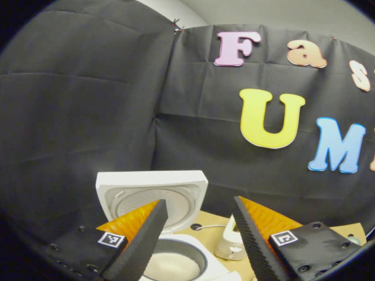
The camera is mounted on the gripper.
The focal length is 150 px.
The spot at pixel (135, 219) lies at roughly 4 inches from the camera.
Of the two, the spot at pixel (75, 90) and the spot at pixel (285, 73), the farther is the spot at pixel (285, 73).
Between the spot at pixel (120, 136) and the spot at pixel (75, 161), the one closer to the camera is the spot at pixel (75, 161).
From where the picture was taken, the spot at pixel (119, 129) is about 30 inches away.
